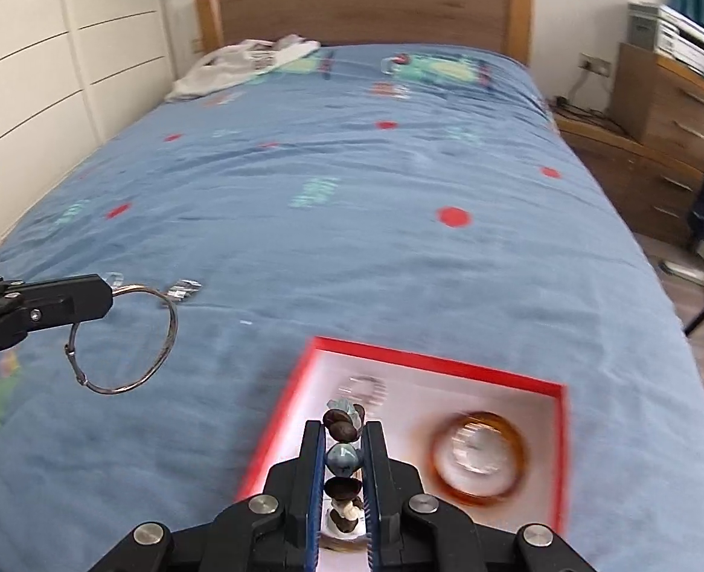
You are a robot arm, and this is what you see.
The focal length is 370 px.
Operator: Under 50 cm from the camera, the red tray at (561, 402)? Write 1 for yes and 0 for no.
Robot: 1
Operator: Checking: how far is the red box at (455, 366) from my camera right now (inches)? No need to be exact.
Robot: Approximately 10 in.
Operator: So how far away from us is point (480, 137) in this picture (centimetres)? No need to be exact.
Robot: Approximately 72 cm.
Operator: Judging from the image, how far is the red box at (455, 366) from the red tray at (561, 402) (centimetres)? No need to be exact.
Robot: Approximately 9 cm.
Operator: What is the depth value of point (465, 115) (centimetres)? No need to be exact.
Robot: Approximately 85 cm.
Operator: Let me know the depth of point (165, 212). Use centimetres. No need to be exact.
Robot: Approximately 52 cm.
